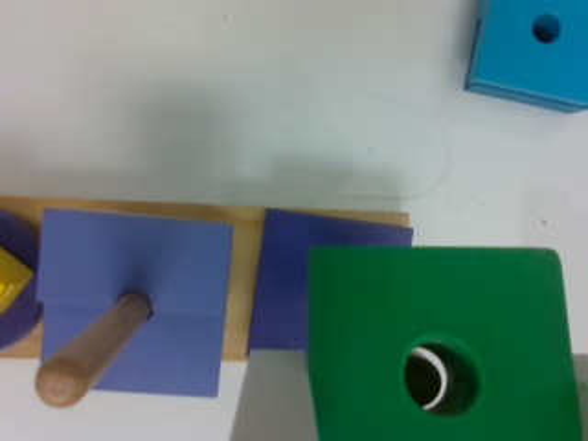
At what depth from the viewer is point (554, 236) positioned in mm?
343

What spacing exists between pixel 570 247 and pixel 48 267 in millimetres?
288

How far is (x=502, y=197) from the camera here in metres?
0.339

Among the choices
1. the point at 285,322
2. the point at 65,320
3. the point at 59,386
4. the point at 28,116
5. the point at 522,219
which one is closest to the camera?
the point at 59,386

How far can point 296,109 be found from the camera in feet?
1.074

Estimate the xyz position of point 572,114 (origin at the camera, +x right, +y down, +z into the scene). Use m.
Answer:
(0.166, -0.063, 0.341)

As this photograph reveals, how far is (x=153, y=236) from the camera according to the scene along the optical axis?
0.776 feet

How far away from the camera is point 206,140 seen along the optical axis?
0.324m

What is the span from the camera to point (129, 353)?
9.68 inches

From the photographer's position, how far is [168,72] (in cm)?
32.1

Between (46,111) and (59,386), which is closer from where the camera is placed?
(59,386)

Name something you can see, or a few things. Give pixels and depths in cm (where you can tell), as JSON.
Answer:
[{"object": "green block", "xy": [368, 311]}, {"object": "blue block", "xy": [528, 50], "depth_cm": 31.1}, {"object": "wooden peg", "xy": [87, 353], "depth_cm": 15.5}, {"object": "purple block", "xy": [294, 276], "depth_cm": 29.2}]

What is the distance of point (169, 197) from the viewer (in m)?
0.323

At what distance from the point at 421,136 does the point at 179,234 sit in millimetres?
166

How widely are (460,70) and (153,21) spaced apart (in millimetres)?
179

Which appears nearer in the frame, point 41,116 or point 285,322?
point 285,322

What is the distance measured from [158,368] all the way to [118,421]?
10.2 cm

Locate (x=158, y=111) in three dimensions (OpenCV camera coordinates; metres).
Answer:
(-0.077, -0.062, 0.321)
